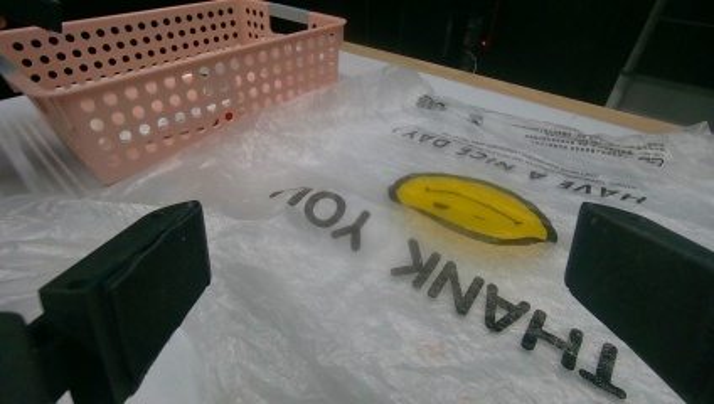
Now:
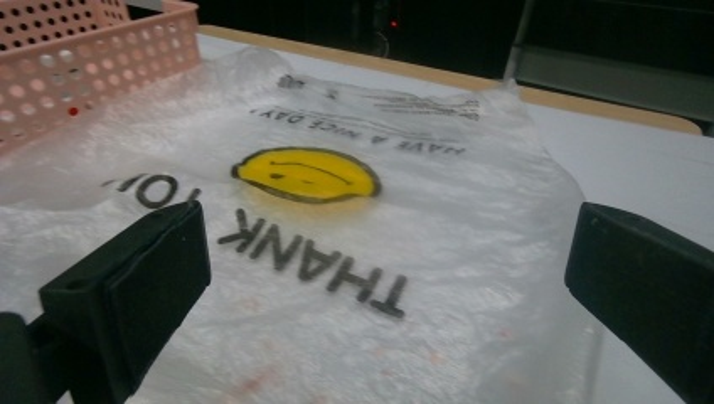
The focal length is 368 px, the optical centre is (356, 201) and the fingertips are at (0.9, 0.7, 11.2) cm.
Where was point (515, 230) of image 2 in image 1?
out of view
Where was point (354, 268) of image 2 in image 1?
[548, 325]
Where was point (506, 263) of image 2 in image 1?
out of view
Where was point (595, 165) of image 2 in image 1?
out of view
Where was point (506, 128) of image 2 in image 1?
[697, 179]
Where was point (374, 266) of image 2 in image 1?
[572, 327]
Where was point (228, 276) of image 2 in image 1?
[409, 314]
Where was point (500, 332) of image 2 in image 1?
out of view
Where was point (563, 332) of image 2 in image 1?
out of view
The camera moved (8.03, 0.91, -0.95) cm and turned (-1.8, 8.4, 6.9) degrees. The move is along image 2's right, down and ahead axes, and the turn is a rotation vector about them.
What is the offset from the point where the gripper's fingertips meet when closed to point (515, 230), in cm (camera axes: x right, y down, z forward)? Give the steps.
In image 1: out of view, so can't triangulate
Estimated depth ≈ 23.9 cm
Right of the camera = (x - centre x) · depth / focal length = (515 - 356) · 23.9 / 368 = 10.3 cm
Down from the camera = (y - centre y) · depth / focal length = (230 - 201) · 23.9 / 368 = 1.9 cm
Offset = (right, down, depth) - fingertips = (10.3, 1.9, 23.9) - (0.9, 0.7, 11.2) = (9.4, 1.2, 12.7) cm
Is that point where the fingertips would close? no
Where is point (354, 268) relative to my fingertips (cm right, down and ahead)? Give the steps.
In image 1: (548, 325)
Lens distortion: small
With the camera's turn undone = (548, 325) rotated by (1.8, -8.4, -6.9) degrees = (494, 286)
Disparity in x = 494 - 354 = 140 px
Pixels from centre = 494 - 356 = 138 px
Depth = (focal length · move right - pixels from centre · move ahead) / disparity = (368 · 8.03 - 138 · (-0.95)) / 140 = (2955.04 - (-131.1)) / 140 = 3086.14 / 140 = 22.0 cm
Right of the camera = (x - centre x) · depth / focal length = (354 - 356) · 22.0 / 368 = -0.1 cm
Down from the camera = (y - centre y) · depth / focal length = (268 - 201) · 22.0 / 368 = 4.0 cm
Offset = (right, down, depth) - fingertips = (-0.1, 4.0, 22.0) - (0.9, 0.7, 11.2) = (-1.0, 3.3, 10.8) cm
Is that point where the fingertips would close? no
